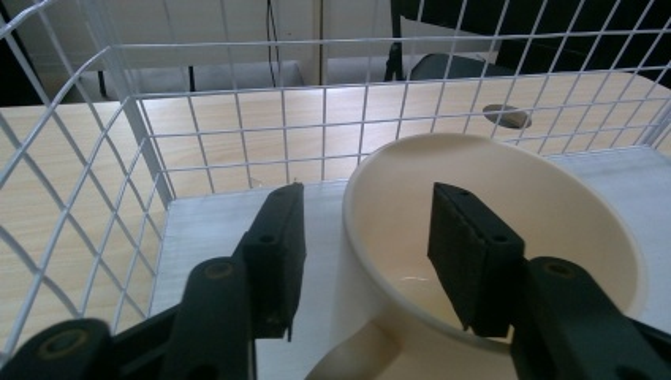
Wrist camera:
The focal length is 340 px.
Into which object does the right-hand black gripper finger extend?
The cream-coloured mug.
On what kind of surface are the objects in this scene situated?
They are situated on a table with a light wood-grain finish.
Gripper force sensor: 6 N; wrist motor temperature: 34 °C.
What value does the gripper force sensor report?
The gripper force sensor reports 6 N.
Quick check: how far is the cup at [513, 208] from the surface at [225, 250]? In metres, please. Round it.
0.15
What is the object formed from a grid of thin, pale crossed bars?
It is a white wire basket.
